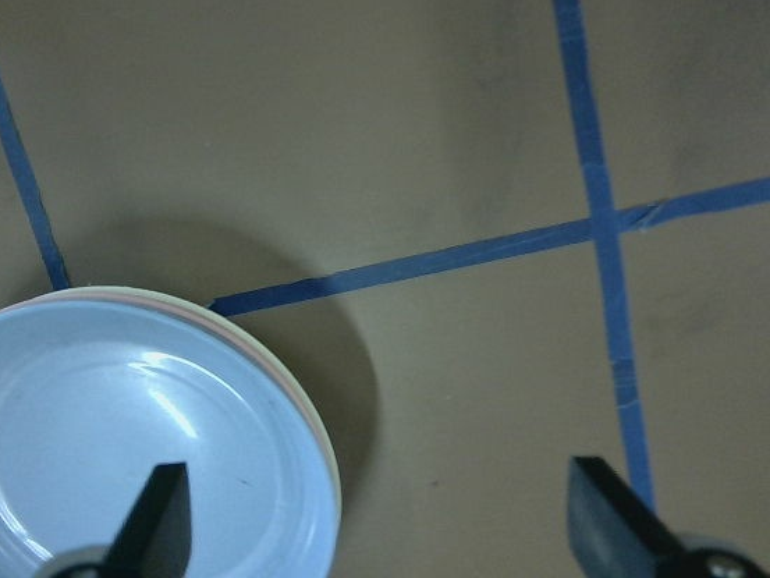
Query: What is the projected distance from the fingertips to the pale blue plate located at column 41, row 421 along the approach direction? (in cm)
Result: The pale blue plate located at column 41, row 421: 15.7 cm.
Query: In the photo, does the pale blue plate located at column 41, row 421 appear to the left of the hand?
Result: Yes.
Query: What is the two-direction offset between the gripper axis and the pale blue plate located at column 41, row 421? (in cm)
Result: Go 15.5 cm left and 4.8 cm down.
